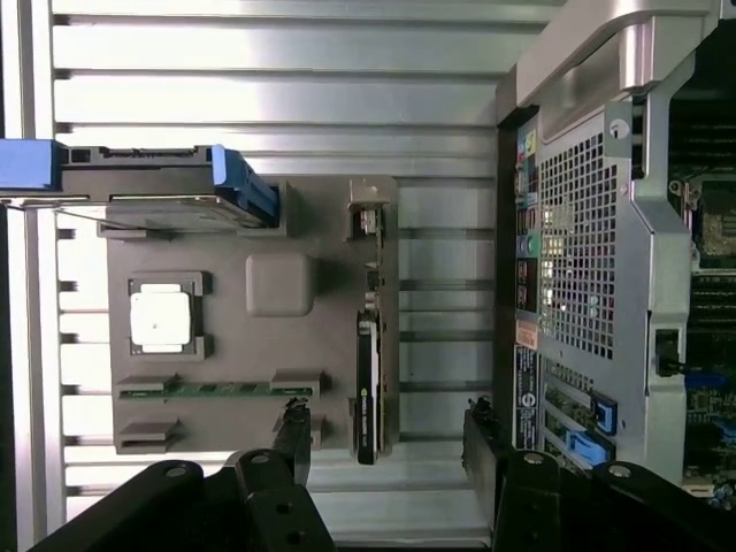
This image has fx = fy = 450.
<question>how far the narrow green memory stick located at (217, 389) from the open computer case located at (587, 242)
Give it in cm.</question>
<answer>26.3 centimetres</answer>
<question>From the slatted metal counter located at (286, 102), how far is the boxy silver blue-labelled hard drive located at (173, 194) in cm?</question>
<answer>18.4 centimetres</answer>
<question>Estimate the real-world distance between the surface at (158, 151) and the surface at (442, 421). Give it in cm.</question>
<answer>27.6 centimetres</answer>
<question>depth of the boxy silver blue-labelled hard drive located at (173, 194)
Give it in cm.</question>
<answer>19.1 centimetres</answer>
